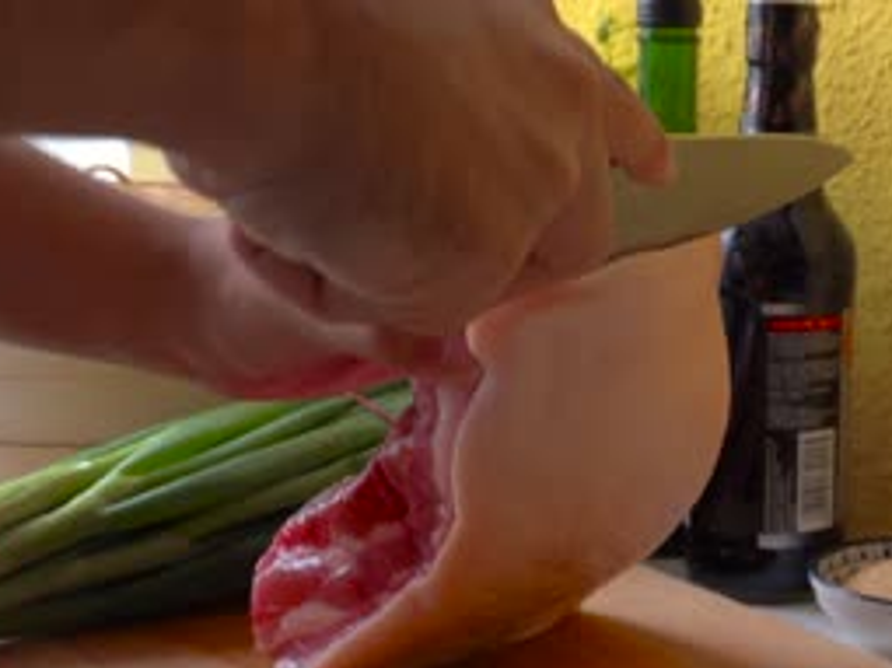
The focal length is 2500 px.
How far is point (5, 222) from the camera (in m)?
0.894
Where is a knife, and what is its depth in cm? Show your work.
Position in the image: (718, 187)
Opposite edges: (613, 225), (841, 148)
Apparent size = sqrt((841 - 613)^2 + (225 - 148)^2) = 241 px
Real size ≈ 8.6 cm
Depth = focal length * real size / apparent size = 2500 * 8.6 / 241 = 89.2 cm
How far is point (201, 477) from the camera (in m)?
1.064
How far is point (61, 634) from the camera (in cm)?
103.7
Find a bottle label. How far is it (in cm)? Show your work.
Position in the image: (799, 424)
Opposite edges: (792, 547), (802, 306)
Apparent size = sqrt((802 - 792)^2 + (547 - 306)^2) = 241 px
Real size ≈ 10.6 cm
Depth = focal length * real size / apparent size = 2500 * 10.6 / 241 = 110.0 cm
